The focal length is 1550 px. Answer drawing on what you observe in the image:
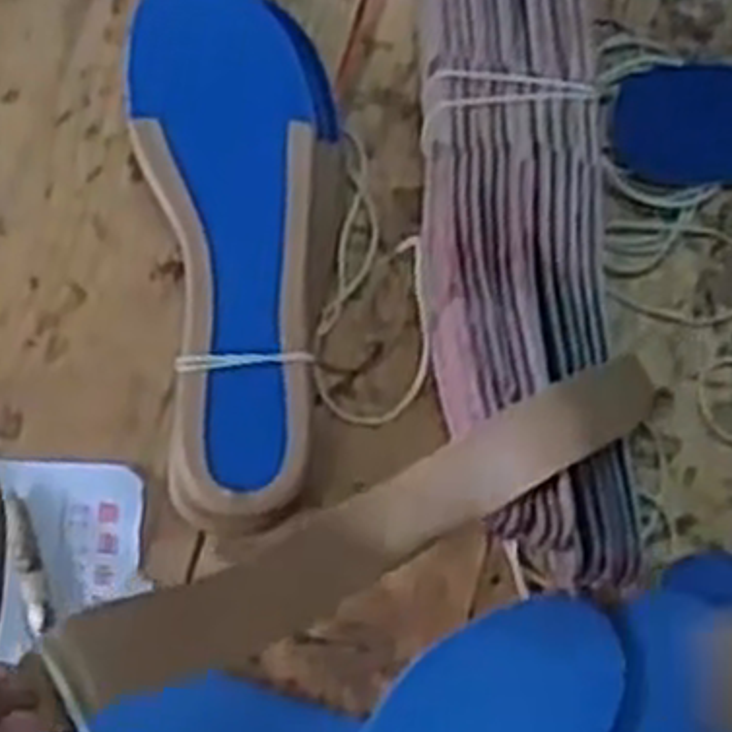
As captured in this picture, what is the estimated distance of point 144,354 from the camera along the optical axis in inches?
25.96

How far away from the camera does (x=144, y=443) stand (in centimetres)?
64.9

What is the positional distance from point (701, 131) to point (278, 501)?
0.815ft

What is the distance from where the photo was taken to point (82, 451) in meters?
0.649

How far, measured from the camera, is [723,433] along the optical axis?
25.98 inches

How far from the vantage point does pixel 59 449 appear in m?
0.649

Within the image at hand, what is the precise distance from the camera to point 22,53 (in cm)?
68.6

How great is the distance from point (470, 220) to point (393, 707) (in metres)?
0.197

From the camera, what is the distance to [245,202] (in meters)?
0.648

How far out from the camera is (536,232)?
0.599 metres

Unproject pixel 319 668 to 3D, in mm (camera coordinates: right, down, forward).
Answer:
(-19, 123, 636)

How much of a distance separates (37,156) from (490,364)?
0.769 feet

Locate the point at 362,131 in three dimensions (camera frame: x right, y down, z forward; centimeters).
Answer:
(-0.2, -10.5, 68.4)

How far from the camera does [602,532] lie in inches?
23.06

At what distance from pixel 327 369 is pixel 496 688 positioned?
148 mm

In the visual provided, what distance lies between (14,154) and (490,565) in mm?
272

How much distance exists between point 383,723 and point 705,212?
0.258 meters

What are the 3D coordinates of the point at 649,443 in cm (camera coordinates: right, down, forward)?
(11.9, 3.2, 65.5)
